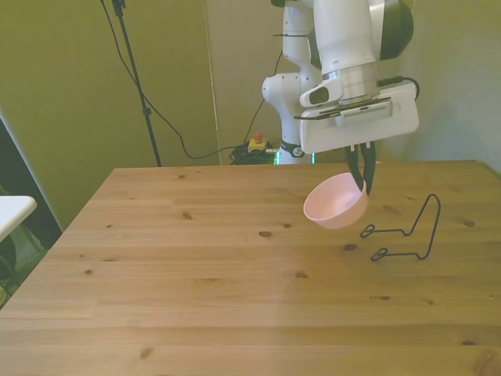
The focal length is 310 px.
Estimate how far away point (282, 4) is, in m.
0.85
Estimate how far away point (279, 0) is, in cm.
83.9
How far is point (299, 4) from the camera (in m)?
0.85
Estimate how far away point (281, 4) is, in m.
0.85
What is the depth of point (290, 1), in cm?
84.2
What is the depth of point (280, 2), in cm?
84.6
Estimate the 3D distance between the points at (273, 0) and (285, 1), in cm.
3.2
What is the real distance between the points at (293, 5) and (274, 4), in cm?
5.5
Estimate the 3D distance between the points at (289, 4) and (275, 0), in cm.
4.0
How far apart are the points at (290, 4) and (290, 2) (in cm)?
0.7
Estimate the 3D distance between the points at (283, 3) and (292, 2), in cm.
2.3
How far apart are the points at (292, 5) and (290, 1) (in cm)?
1.5
